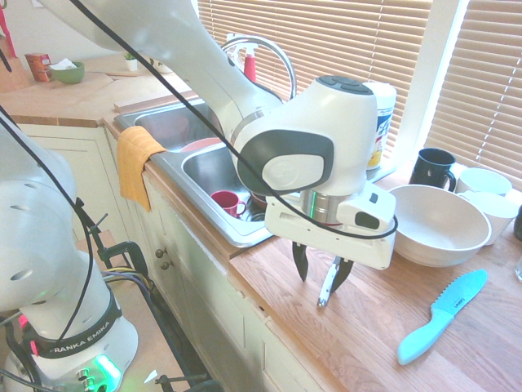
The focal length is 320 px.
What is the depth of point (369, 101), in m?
0.349
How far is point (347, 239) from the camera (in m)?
0.461
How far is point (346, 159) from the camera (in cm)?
37.4
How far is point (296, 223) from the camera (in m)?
0.492
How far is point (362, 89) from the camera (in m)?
0.346
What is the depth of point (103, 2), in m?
0.236
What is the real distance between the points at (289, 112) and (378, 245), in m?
0.222
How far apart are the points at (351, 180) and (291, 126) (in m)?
0.110
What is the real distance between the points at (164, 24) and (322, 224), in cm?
30.6
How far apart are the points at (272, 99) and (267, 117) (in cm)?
7.3
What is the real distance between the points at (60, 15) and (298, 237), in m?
0.390
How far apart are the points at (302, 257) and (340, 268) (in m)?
0.065
